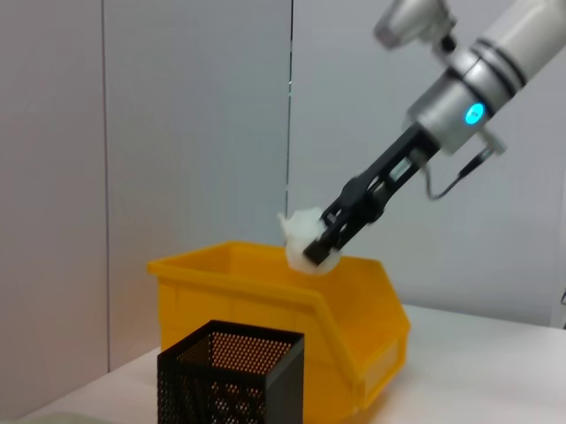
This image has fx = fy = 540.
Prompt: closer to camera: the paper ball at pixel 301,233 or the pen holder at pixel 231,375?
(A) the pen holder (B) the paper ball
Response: (A) the pen holder

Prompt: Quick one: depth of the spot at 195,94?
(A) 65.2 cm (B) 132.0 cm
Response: (A) 65.2 cm

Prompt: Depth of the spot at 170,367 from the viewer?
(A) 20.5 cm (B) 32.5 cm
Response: (B) 32.5 cm

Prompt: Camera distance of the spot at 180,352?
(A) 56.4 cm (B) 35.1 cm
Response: (B) 35.1 cm

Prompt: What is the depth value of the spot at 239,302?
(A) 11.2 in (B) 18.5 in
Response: (B) 18.5 in

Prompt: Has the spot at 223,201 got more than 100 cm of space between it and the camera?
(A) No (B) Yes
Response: (A) No

